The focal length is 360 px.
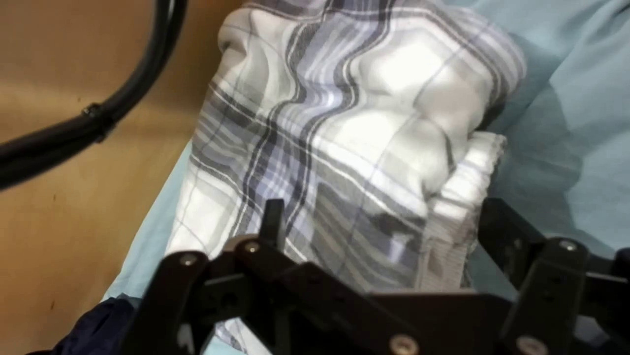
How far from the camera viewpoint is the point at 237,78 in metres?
0.259

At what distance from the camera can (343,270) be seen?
0.165 metres

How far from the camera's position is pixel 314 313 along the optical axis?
8.2 cm

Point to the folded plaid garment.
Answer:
(315, 147)

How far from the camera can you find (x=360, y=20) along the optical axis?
0.695ft

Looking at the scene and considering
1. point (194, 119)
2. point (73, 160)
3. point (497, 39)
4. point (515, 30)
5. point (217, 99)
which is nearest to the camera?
point (497, 39)

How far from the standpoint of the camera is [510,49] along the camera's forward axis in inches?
6.99

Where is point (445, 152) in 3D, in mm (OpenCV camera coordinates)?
(53, -11, 151)

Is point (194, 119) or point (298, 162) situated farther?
point (194, 119)

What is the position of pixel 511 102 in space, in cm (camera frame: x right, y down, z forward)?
(10.5, -4.1, 19.5)

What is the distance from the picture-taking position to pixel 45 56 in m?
0.248

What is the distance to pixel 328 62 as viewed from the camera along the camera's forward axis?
0.679ft

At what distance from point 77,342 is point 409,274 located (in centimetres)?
33.9

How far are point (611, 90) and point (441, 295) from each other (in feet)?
0.491

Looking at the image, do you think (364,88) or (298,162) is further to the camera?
(298,162)

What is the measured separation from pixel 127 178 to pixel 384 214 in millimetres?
283

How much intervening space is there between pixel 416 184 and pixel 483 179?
34 mm

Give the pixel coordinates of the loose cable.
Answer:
(54, 143)

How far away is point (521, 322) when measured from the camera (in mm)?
76
